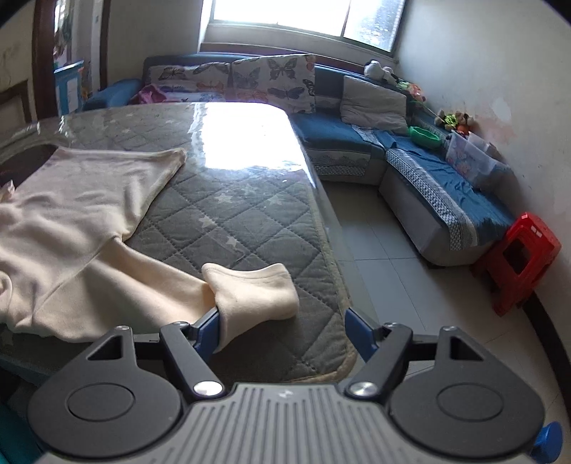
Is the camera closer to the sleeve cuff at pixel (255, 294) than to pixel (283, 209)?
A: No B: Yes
B: Yes
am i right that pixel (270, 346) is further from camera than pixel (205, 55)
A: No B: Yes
A: No
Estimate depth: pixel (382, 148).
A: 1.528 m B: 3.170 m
A: 1.528 m
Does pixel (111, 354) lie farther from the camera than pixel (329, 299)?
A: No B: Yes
A: No
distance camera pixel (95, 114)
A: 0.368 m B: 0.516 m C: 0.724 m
B: 0.516 m
